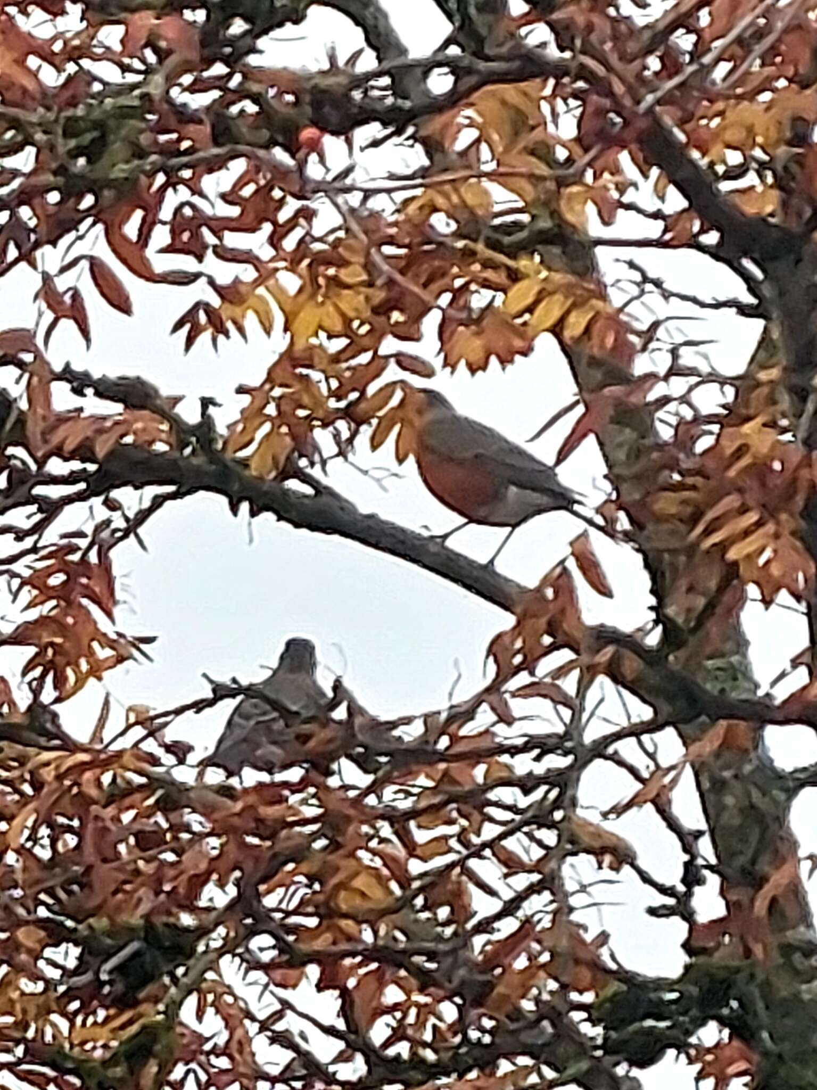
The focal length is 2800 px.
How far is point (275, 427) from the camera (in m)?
2.33
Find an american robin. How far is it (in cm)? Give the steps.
Pixel: (483, 470)
Edge pixels: (417, 426), (572, 509)
Size in pixels = √((572 - 417)² + (509 - 426)²) = 176 px
True size ≈ 17.9 cm
Distance from the camera = focal length · true size / size in pixels = 2800 · 17.9 / 176 = 284.8 cm
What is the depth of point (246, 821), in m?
2.39
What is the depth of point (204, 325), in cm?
253.0
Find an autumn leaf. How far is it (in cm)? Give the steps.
Pixel: (601, 843)
Edge pixels: (570, 822), (632, 861)
Size in pixels = √((632 - 570)² + (861 - 822)²) = 73 px
True size ≈ 6.8 cm
Distance from the camera = focal length · true size / size in pixels = 2800 · 6.8 / 73 = 260.8 cm
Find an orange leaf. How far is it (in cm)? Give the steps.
Pixel: (589, 564)
Edge pixels: (576, 537), (607, 597)
Size in pixels = √((607 - 576)² + (597 - 537)²) = 68 px
True size ≈ 5.5 cm
Distance from the camera = focal length · true size / size in pixels = 2800 · 5.5 / 68 = 226.5 cm
